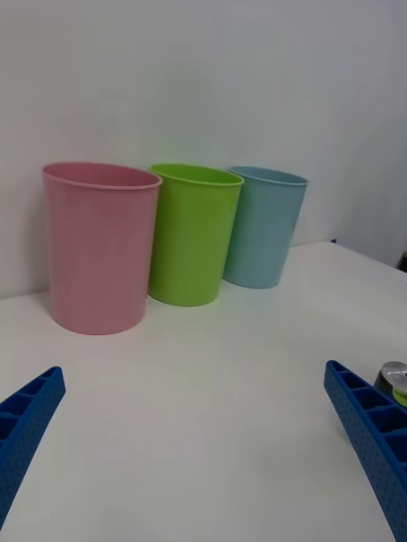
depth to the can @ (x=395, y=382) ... 33.7 cm
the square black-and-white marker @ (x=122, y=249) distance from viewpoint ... can't see any square black-and-white marker
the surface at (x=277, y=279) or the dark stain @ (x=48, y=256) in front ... no dark stain in view
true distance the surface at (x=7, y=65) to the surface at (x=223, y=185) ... 31.6 cm
